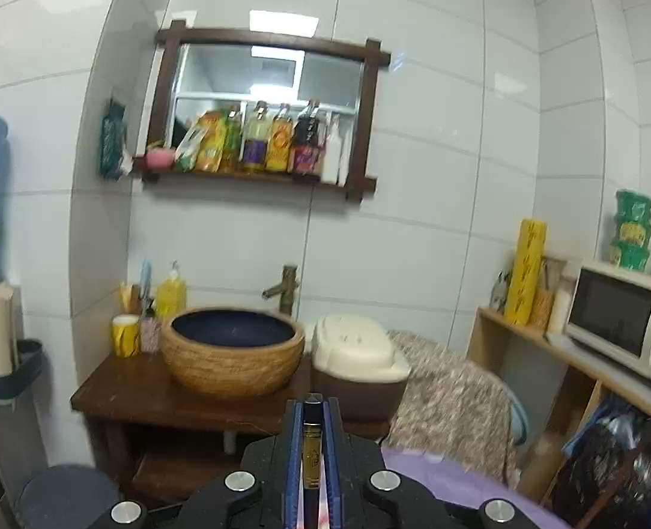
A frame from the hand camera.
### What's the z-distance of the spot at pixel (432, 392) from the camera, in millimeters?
873 millimeters

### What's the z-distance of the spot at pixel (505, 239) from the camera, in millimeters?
1330 millimeters

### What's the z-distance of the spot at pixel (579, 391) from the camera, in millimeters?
967 millimeters

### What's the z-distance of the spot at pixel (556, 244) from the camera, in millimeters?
1181 millimeters

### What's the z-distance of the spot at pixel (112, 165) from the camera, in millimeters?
802 millimeters

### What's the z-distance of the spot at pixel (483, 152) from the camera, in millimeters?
1262 millimeters

